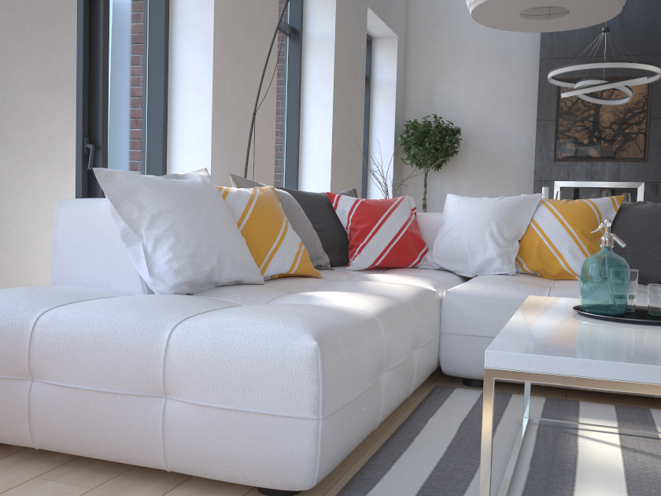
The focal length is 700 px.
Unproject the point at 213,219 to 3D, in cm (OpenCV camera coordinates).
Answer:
(-40, -10, 240)

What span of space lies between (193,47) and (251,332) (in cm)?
347

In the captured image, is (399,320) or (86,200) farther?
(86,200)

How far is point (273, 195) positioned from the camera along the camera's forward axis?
9.73ft

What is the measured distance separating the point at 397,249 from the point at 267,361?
6.51 ft

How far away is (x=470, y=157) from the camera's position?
9071 mm

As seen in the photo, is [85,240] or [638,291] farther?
[638,291]

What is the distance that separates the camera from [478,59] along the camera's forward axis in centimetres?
900

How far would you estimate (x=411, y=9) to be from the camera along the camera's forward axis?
30.5ft

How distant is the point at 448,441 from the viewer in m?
2.13

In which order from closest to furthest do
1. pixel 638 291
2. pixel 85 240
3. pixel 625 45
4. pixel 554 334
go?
pixel 554 334 < pixel 85 240 < pixel 638 291 < pixel 625 45

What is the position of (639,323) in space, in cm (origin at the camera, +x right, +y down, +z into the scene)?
(78, 19, 173)

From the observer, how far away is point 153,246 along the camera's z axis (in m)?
2.28

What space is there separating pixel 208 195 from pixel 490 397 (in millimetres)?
1439

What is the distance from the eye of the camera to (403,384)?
89.2 inches

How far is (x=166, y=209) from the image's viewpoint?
2298 millimetres

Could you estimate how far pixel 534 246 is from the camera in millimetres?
3306

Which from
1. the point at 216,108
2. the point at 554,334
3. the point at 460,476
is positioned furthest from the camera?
the point at 216,108

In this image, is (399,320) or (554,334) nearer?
(554,334)

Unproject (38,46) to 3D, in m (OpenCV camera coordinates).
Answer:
(-1.32, -0.91, 3.21)

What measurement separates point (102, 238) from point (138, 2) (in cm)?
278

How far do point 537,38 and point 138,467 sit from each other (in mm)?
8189

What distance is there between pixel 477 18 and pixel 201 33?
252 centimetres
